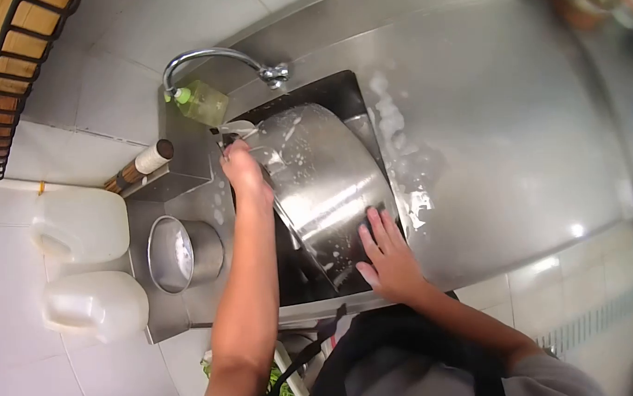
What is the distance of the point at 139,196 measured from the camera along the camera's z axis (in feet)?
2.259

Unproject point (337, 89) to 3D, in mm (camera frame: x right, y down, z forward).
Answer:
(54, -294, 738)

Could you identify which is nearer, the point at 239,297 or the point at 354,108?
the point at 239,297

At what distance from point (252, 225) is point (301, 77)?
0.396m

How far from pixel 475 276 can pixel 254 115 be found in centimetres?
60.6

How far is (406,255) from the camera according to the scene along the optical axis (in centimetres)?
46.1

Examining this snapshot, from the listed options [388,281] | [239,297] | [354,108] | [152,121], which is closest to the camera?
[239,297]

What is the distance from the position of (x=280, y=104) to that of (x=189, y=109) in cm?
22.3

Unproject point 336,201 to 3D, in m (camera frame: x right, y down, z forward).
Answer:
(0.032, 0.005, 0.457)

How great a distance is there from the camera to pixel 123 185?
0.587 metres

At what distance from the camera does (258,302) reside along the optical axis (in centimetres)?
33.9

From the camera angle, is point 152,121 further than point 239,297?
Yes

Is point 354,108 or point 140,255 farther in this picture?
point 354,108

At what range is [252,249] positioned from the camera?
0.362 metres

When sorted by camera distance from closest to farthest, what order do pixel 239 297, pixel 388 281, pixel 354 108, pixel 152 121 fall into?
pixel 239 297
pixel 388 281
pixel 152 121
pixel 354 108

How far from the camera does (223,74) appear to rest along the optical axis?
27.13 inches

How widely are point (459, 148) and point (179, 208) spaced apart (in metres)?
0.705

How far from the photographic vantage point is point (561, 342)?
97.5 cm

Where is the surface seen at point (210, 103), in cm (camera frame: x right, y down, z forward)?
(-26.3, -23.1, 64.4)

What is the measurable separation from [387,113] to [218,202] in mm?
443

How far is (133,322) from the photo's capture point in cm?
51.9

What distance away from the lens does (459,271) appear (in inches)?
19.27

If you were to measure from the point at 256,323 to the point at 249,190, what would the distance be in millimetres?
175
